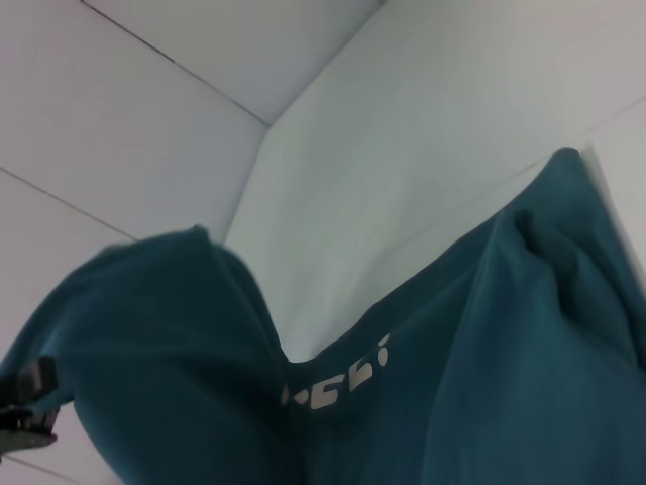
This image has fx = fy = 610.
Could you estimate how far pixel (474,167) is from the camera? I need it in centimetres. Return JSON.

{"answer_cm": 50.7}

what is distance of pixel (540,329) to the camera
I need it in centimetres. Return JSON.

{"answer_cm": 33.8}

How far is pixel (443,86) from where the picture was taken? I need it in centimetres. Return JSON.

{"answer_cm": 64.5}

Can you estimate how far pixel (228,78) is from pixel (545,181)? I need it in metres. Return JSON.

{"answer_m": 0.906}

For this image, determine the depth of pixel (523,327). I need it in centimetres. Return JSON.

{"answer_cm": 35.0}

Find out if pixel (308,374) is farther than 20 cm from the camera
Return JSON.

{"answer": true}

